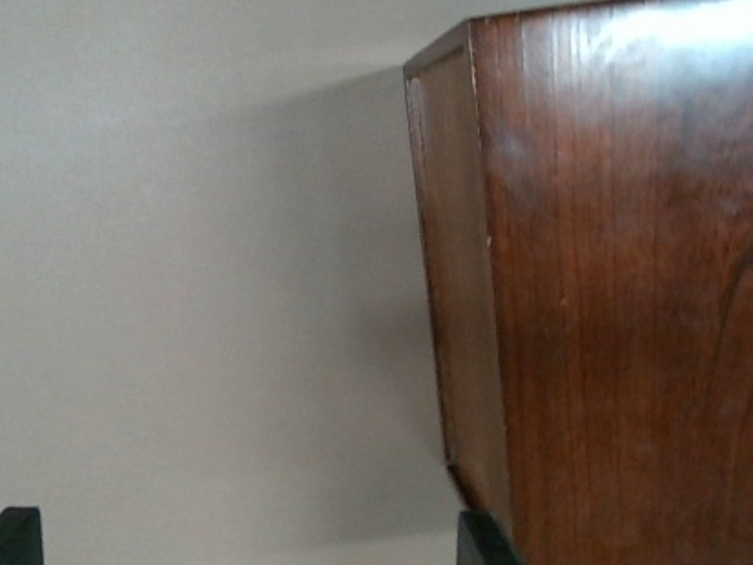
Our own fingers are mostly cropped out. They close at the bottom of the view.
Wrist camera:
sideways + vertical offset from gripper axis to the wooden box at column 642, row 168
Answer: 0.19 m right, 0.10 m up
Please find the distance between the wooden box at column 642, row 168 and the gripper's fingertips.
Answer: 0.30 m
